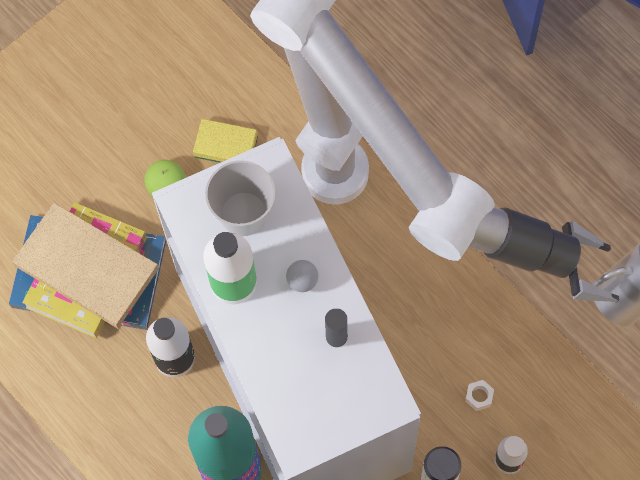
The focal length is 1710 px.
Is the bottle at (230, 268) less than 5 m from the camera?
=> Yes.
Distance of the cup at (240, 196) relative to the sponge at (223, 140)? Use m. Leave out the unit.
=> 0.39
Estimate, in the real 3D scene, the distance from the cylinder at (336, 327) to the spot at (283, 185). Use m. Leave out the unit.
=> 0.25
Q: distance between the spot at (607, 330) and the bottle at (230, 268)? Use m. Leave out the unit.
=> 1.27
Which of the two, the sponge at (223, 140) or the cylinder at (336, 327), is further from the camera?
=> sponge
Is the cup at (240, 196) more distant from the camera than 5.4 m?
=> No.
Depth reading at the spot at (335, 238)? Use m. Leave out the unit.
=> 2.65
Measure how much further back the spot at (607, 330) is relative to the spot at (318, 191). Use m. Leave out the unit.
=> 0.59
